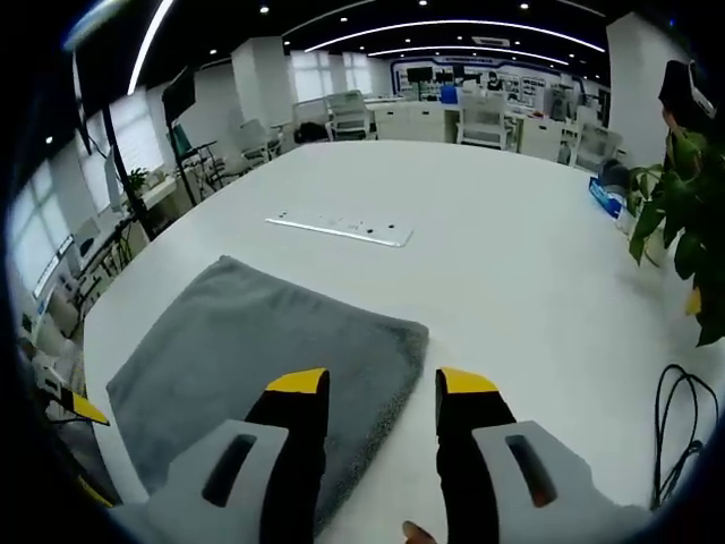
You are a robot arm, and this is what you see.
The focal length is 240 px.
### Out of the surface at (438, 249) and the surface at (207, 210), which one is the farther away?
It would be the surface at (207, 210).

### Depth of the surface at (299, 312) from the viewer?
It's about 0.261 m away.

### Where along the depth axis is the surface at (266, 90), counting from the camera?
Roughly 3.044 m from the viewpoint.

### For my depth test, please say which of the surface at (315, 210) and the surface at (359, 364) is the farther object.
It would be the surface at (315, 210).

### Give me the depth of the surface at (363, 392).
Depth: 0.185 m.

